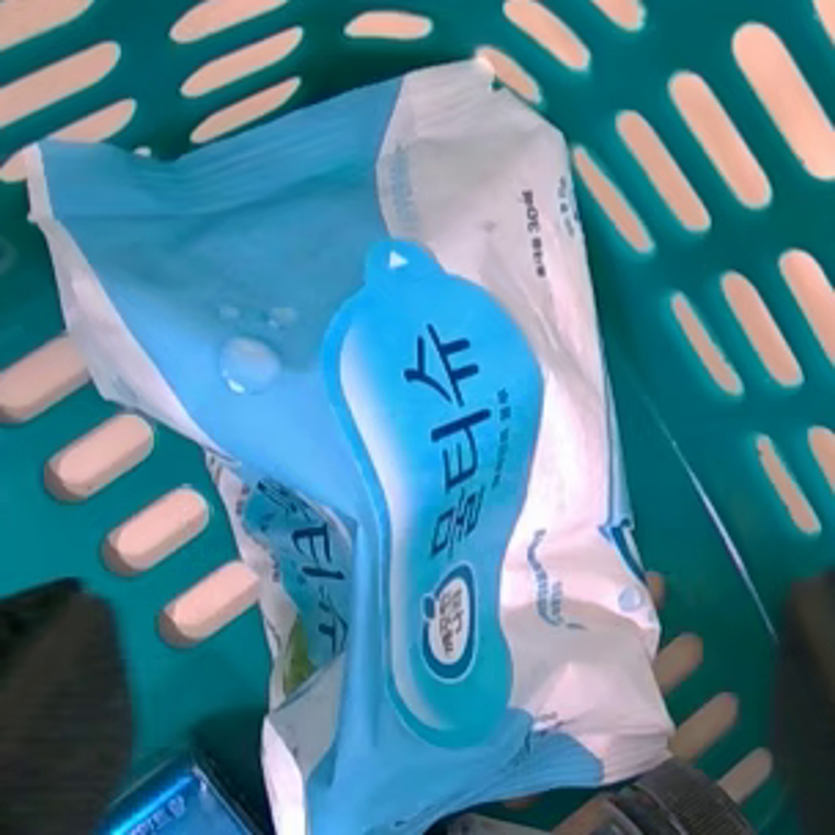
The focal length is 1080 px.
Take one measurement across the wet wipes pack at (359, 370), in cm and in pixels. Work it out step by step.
Actual size ≈ 12.7 cm
Edges: (279, 116), (494, 800)
Size in pixels = √((494 - 279)² + (800 - 116)²) = 717 px
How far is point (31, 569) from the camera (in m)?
0.205
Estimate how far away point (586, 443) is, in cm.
18.8
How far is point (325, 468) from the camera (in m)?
0.170
